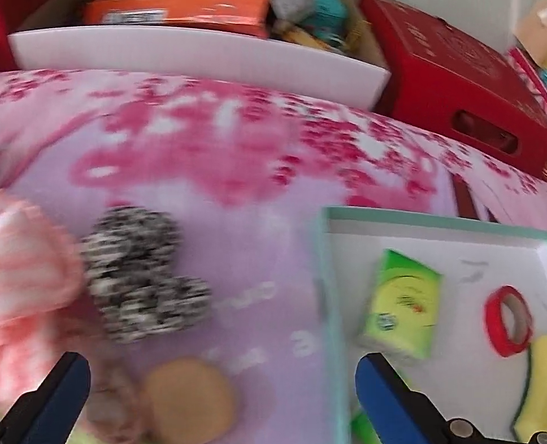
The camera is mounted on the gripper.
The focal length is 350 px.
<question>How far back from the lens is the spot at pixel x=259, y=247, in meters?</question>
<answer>around 0.231 meters</answer>
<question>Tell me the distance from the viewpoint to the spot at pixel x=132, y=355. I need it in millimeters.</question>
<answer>around 174 millimeters</answer>
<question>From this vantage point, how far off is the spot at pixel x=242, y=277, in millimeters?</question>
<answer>around 218 millimeters</answer>
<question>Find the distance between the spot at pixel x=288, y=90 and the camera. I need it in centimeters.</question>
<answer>around 35.0 centimeters</answer>
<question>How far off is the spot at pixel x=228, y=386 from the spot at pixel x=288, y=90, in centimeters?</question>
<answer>around 29.3 centimeters</answer>
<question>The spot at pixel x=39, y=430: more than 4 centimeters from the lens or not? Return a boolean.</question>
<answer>true</answer>
